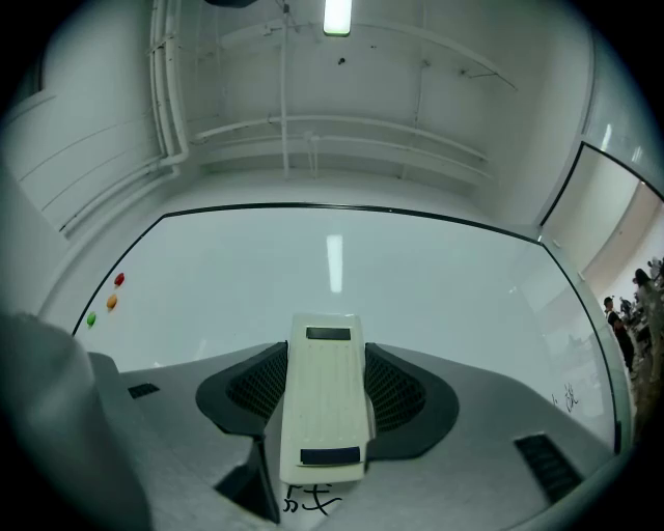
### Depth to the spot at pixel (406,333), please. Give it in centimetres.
approx. 13cm

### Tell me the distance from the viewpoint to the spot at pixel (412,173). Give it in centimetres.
approx. 167cm

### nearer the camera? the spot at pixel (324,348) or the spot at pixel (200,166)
the spot at pixel (324,348)

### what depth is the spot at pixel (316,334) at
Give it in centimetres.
approx. 10cm

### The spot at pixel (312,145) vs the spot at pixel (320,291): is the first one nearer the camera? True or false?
false

